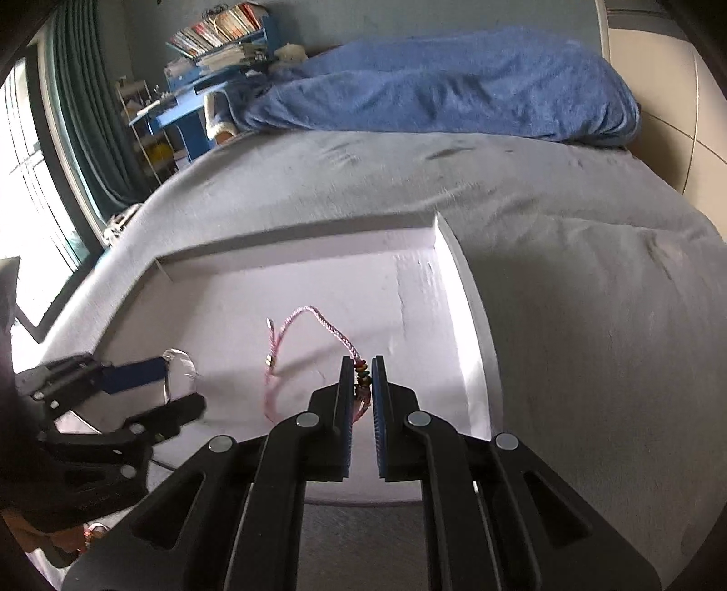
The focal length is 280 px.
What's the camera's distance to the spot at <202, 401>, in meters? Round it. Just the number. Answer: 0.13
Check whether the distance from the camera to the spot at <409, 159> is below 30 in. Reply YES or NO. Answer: YES
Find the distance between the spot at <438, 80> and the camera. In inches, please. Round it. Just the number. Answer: 22
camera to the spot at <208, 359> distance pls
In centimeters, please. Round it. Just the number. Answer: 18
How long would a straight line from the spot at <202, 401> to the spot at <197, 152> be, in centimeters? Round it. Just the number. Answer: 189
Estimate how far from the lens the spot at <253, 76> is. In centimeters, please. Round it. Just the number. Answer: 78
